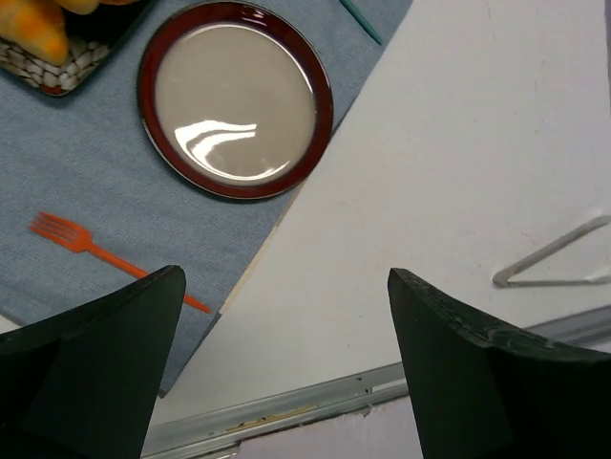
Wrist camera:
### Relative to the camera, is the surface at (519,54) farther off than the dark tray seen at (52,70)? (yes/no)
Yes

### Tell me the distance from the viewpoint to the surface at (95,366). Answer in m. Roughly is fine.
I'd estimate 0.09 m.

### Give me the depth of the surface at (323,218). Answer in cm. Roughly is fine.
Approximately 44 cm.

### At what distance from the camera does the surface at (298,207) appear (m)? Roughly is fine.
It's roughly 0.43 m from the lens.

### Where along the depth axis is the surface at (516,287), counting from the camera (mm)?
About 558 mm.

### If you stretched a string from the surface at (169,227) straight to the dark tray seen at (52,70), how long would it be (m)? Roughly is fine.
It's about 0.17 m.

